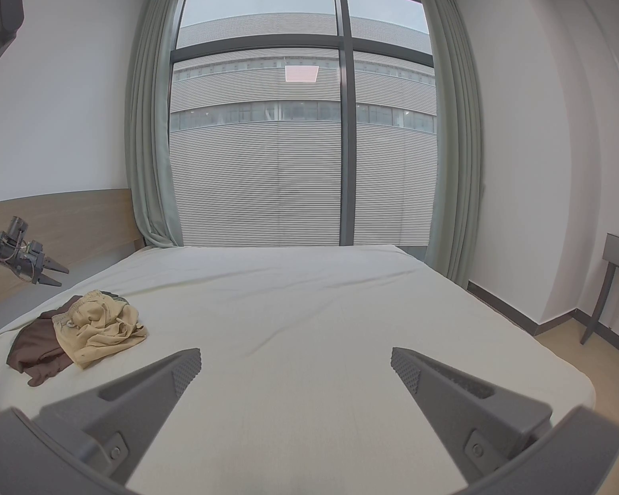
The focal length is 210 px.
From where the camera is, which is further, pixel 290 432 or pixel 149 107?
pixel 149 107

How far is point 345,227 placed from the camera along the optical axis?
1.530 m

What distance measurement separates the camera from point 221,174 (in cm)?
142.7

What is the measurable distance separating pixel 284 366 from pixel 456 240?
5.316 feet

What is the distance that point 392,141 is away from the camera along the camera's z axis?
4.615 feet

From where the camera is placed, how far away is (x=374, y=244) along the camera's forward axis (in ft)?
5.159

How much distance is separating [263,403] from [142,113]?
1.844 m

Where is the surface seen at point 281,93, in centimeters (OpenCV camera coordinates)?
(-19.7, -116.2, 132.8)

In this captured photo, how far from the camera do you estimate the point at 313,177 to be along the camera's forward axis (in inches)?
60.02

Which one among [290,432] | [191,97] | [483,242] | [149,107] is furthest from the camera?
[483,242]

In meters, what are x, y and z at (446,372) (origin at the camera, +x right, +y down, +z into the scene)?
(0.054, 0.048, 0.064)

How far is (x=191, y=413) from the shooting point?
0.953ft

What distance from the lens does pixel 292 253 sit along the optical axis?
129.8 cm

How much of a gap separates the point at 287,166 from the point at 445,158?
3.922 feet

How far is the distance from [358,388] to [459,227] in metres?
1.557

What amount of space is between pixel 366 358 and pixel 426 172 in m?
1.545

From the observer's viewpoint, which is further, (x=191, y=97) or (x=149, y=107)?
(x=191, y=97)

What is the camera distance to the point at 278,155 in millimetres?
1450

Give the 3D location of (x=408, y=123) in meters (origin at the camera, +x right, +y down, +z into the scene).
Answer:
(0.783, -0.954, 1.380)

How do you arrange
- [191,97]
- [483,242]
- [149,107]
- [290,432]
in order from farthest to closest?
1. [483,242]
2. [191,97]
3. [149,107]
4. [290,432]

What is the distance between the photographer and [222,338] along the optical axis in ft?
1.701

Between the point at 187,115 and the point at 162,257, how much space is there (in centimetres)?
110.1
